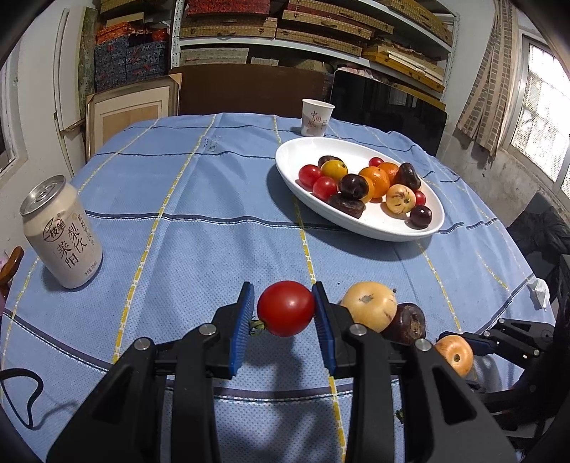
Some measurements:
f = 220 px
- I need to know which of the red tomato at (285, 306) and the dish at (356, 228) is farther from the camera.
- The more distant is the dish.
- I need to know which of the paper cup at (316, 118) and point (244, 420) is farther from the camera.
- The more distant is the paper cup at (316, 118).
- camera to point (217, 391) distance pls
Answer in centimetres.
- Depth: 10.9 cm.
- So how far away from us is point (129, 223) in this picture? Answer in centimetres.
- Estimated at 20.0 cm.
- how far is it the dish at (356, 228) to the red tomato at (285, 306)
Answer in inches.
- Roughly 5.2 in in a straight line.
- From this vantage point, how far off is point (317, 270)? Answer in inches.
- Roughly 7.6 in.
